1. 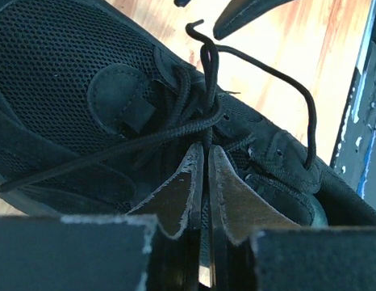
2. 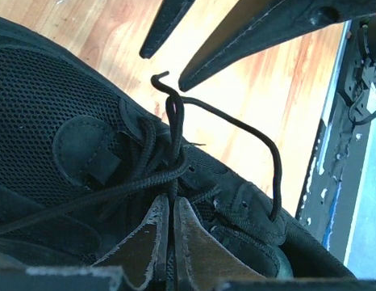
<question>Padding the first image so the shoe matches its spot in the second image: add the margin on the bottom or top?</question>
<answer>top</answer>
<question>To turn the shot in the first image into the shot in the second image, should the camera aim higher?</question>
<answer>yes</answer>
